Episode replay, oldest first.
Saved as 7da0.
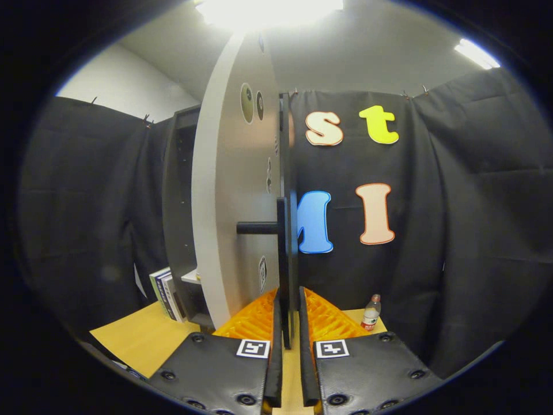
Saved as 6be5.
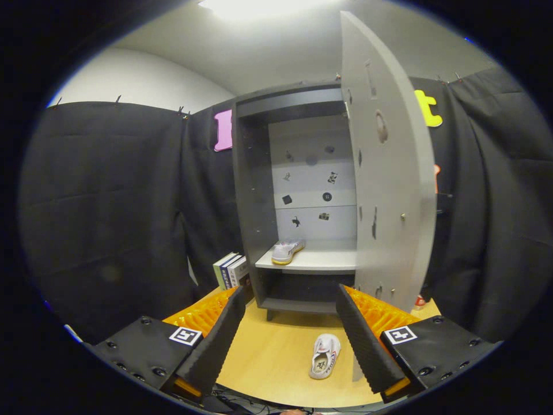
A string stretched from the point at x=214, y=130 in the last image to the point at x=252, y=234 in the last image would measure 84.4 centimeters.
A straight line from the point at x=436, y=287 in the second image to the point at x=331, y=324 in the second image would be 59.3 centimeters long.
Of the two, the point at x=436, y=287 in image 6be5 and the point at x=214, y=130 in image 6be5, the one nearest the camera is the point at x=436, y=287 in image 6be5.
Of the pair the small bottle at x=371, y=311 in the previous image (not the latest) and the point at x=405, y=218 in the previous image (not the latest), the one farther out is the point at x=405, y=218 in the previous image (not the latest).
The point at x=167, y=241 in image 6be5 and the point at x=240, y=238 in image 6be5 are 45.6 centimeters apart.
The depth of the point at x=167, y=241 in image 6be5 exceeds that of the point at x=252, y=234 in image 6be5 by 36.7 centimeters.
